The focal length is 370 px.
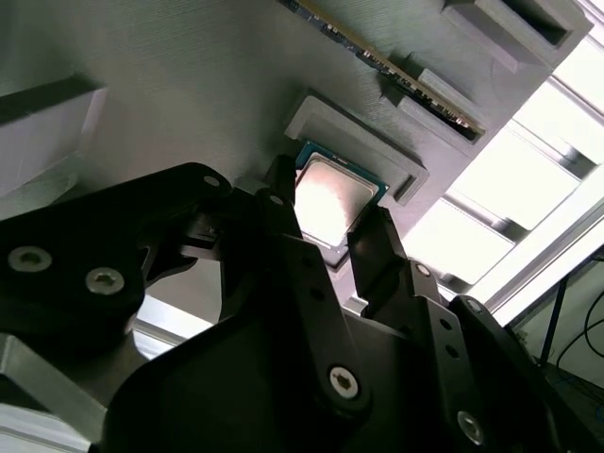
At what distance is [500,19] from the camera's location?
0.11m

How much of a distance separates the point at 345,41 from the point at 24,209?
16.4cm

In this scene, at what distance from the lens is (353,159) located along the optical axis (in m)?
0.15

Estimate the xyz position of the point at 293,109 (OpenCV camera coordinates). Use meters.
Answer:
(-0.003, -0.044, 0.145)

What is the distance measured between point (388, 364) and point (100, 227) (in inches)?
2.61

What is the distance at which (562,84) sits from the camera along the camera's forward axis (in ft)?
0.48

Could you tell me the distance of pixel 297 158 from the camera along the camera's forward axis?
0.14m

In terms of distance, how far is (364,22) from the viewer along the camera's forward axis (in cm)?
13.2

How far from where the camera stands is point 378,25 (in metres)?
0.13

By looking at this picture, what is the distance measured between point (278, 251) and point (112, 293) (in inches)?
1.45

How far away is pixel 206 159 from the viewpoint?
15.9 cm

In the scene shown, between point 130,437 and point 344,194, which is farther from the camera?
point 344,194

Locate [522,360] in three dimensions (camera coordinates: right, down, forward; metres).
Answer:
(0.057, 0.035, 0.095)

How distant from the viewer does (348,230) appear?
0.516 feet

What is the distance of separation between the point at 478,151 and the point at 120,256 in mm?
141

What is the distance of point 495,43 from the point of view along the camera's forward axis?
132 mm

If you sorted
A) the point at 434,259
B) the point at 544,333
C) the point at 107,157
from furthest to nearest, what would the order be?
the point at 544,333 → the point at 434,259 → the point at 107,157

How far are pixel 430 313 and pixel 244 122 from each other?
10.1cm

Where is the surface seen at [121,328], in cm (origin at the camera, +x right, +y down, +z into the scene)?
(-3.2, 1.8, 6.5)

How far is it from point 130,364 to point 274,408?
2.6 centimetres

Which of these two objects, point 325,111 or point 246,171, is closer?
point 325,111

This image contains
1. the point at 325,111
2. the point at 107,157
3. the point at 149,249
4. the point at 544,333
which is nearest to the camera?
the point at 149,249

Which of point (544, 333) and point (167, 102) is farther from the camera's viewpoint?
point (544, 333)
